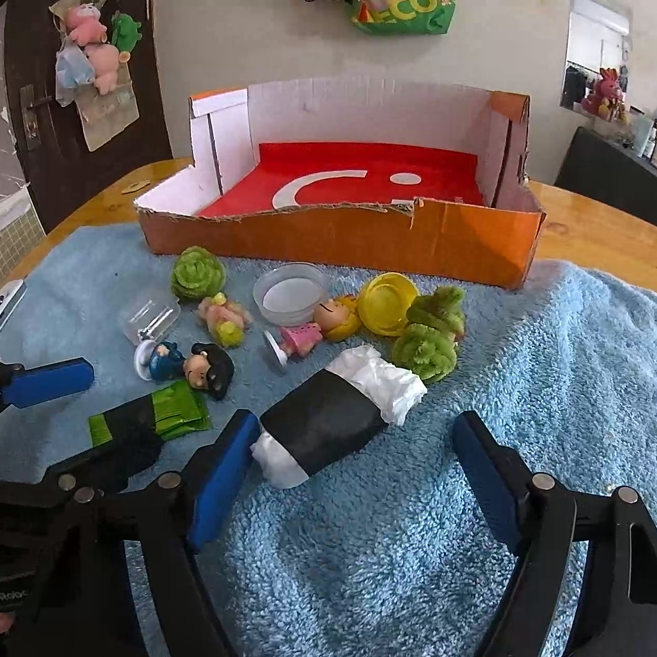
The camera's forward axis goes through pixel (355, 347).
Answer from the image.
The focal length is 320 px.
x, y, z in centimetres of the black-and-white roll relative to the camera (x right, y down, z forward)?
(-0.8, 2.9, 10.5)
